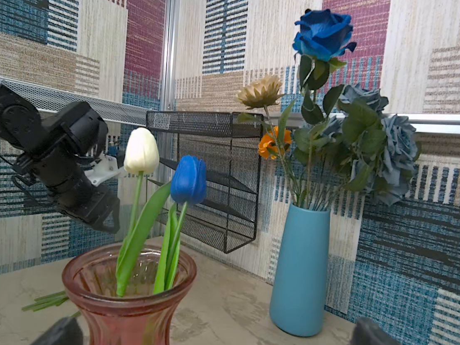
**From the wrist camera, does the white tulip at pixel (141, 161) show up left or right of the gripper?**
Left!

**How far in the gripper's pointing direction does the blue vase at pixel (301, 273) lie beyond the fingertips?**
Around 304 mm to go.

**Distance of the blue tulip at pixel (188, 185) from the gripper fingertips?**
Distance is 174 mm.

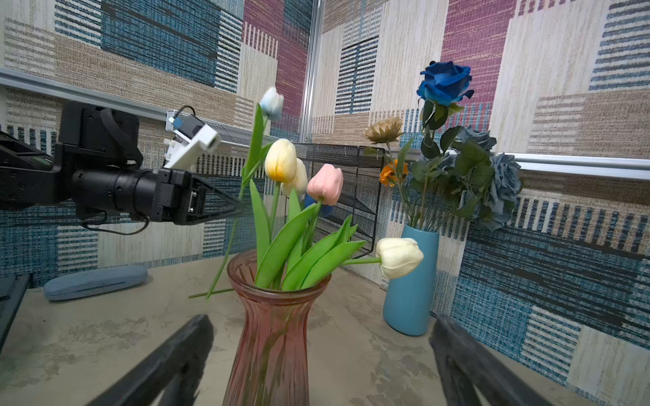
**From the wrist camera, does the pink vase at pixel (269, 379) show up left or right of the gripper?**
Left!

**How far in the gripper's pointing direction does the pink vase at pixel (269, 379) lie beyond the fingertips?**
Around 54 mm to go.

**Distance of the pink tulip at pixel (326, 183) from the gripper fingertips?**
Distance is 157 mm.

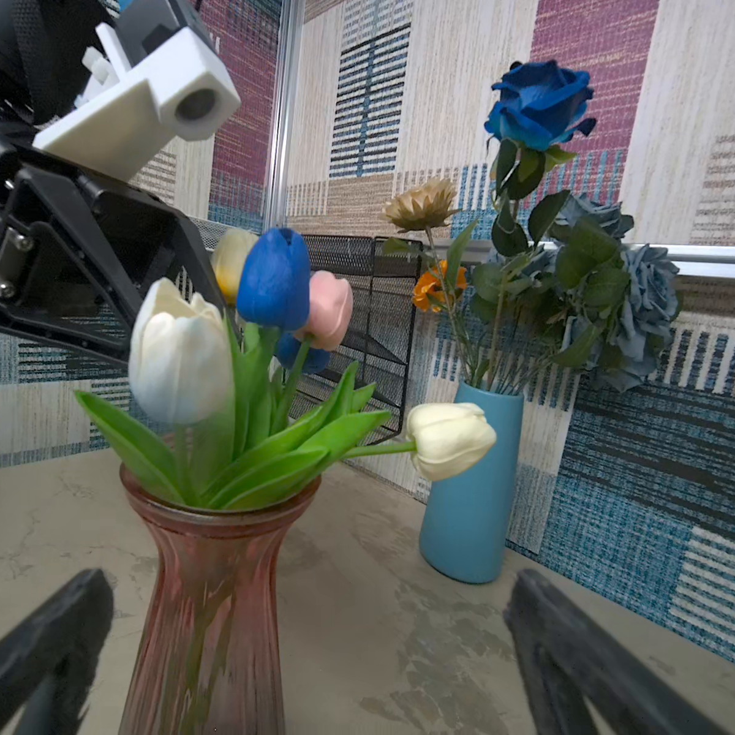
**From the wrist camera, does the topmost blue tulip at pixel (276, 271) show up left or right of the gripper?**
Left!

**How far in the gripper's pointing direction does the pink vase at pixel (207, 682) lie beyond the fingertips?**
Around 51 mm to go.

